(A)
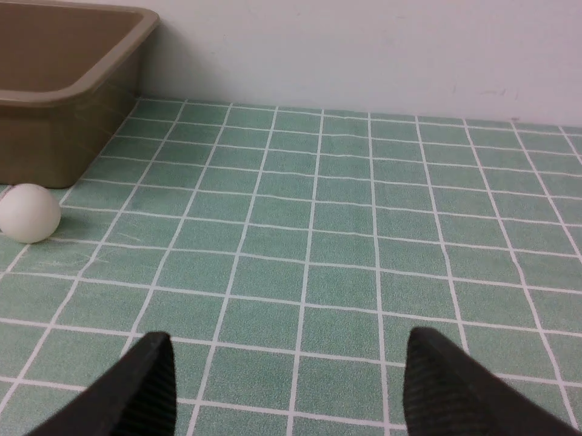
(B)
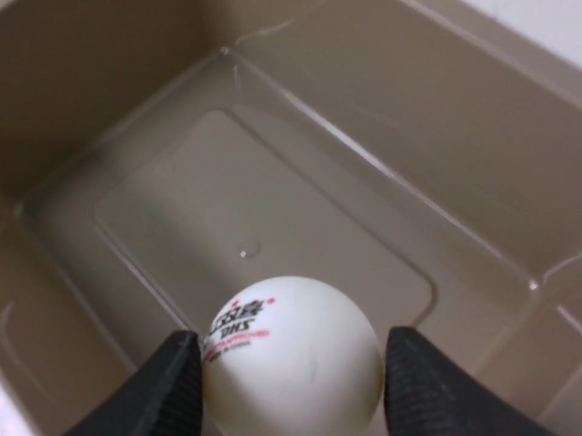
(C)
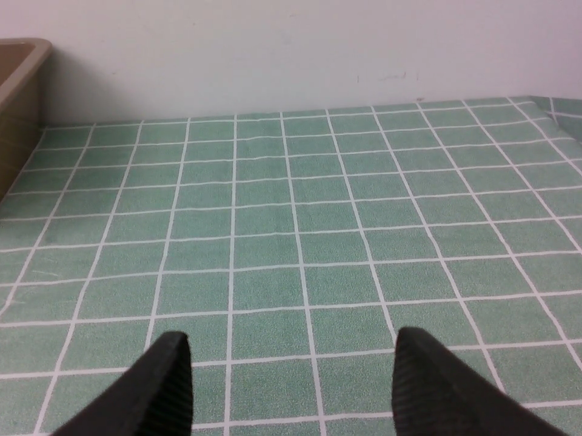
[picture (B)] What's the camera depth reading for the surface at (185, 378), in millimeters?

Relative to the camera, the surface at (185, 378) sits at a depth of 101 mm.

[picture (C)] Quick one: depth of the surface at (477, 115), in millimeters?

The image puts the surface at (477, 115) at a depth of 559 mm.

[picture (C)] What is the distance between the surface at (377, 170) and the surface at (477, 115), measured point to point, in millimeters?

Measured in 3D, the distance from the surface at (377, 170) to the surface at (477, 115) is 153 mm.

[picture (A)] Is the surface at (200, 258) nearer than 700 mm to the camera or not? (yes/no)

yes

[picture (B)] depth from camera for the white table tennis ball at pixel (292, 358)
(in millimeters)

In camera coordinates, the white table tennis ball at pixel (292, 358) has a depth of 100 mm.

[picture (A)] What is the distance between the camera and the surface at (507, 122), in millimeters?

The distance between the lens and the surface at (507, 122) is 569 mm.

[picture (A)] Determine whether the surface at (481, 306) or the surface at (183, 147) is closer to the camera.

Measured from the camera, the closer of the surface at (481, 306) and the surface at (183, 147) is the surface at (481, 306).

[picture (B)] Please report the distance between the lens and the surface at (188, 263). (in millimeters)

In camera coordinates, the surface at (188, 263) has a depth of 275 mm.

